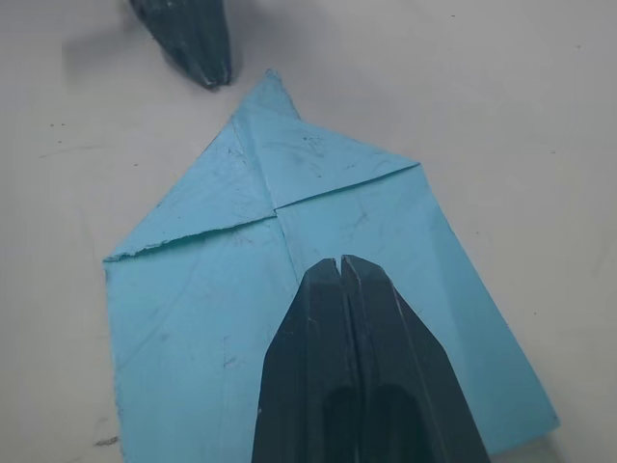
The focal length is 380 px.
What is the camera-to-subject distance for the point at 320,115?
140 millimetres

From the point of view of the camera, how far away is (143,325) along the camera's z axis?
0.100m

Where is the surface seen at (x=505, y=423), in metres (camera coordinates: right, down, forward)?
(0.045, 0.045, 0.085)

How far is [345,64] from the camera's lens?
15.5cm

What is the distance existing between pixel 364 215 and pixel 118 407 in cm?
8.4

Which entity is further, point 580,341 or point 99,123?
point 99,123

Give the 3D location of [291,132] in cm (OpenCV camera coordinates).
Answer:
(-0.6, -3.4, 13.3)

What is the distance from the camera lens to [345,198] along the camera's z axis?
0.120 meters

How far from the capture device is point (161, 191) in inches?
4.89

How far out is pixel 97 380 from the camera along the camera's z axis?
95mm

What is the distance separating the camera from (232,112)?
0.143 meters

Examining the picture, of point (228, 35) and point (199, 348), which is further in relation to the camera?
point (228, 35)

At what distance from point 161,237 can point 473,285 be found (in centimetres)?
9.2

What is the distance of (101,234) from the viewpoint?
4.58 inches

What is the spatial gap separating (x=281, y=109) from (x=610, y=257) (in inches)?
4.67

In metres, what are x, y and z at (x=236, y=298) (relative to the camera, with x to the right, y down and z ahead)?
(-0.020, 0.019, 0.104)

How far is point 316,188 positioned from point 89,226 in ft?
0.240

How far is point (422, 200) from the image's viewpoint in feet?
0.397

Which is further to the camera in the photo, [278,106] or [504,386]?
[278,106]

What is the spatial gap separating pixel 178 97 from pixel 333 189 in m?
0.077

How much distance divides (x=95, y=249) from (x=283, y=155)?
65 millimetres
